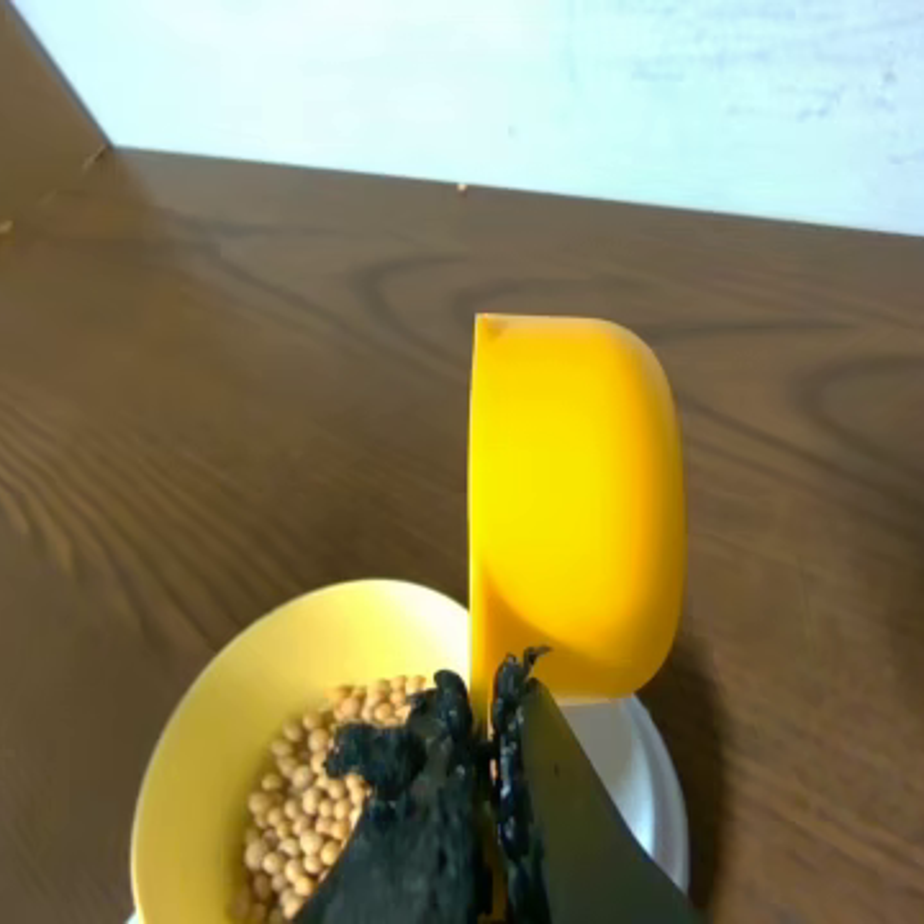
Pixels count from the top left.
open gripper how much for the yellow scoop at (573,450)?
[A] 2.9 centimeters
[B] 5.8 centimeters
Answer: A
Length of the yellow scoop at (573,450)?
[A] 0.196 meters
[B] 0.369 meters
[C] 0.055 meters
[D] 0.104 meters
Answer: C
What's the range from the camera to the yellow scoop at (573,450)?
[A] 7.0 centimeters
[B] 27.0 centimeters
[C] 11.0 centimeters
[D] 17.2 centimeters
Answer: C
